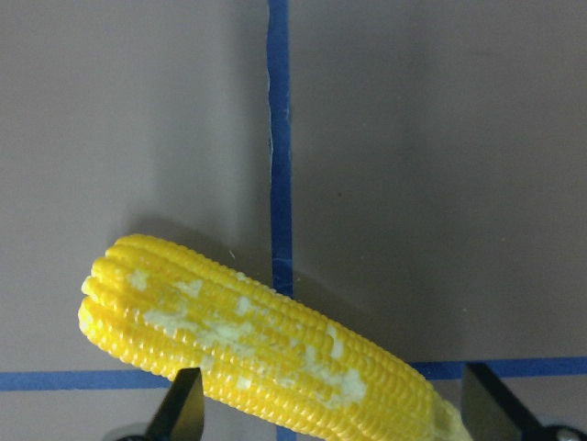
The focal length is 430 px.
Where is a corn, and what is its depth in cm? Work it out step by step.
Position in the image: (166, 310)
Endpoints: (254, 414), (300, 304)
Size in pixels = √((300 − 254)² + (414 − 304)²) = 119 px
Actual size ≈ 4.8 cm
Depth = focal length × actual size ÷ size in pixels = 430 × 4.8 ÷ 119 = 17.3 cm
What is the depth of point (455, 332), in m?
0.21
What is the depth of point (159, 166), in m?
0.20
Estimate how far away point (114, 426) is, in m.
0.22
